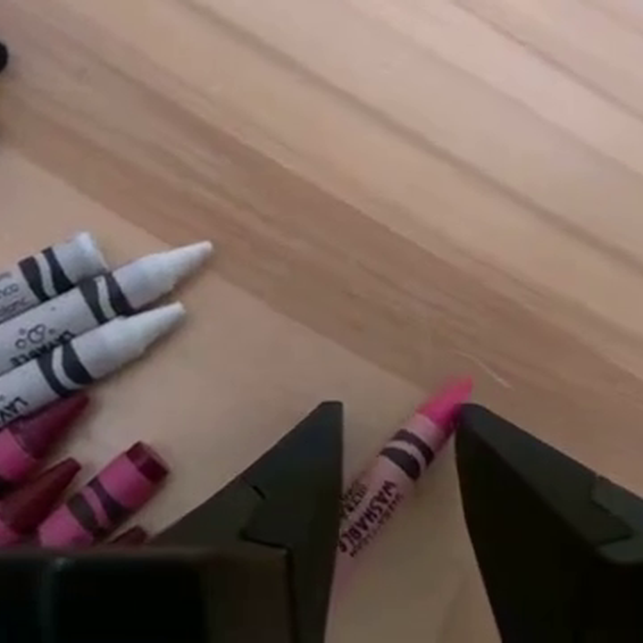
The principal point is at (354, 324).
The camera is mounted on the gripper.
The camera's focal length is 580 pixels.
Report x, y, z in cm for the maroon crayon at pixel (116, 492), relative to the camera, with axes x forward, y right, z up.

(9.7, -3.9, -2.8)

